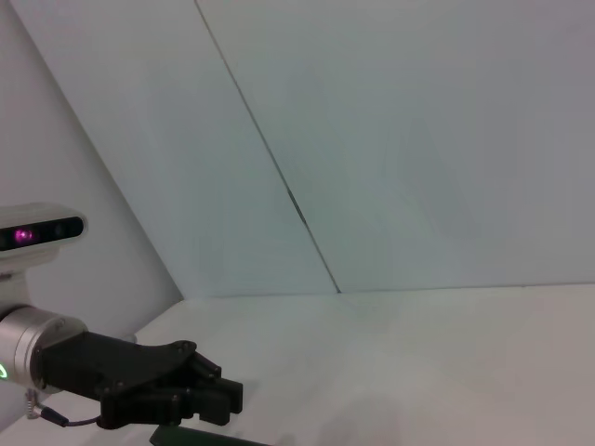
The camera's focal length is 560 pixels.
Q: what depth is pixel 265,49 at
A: 60.4 cm
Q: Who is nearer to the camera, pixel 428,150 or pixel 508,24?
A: pixel 508,24
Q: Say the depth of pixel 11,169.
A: 88.6 cm
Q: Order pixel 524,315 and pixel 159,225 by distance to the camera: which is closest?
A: pixel 524,315
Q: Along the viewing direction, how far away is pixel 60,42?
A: 83.0 cm
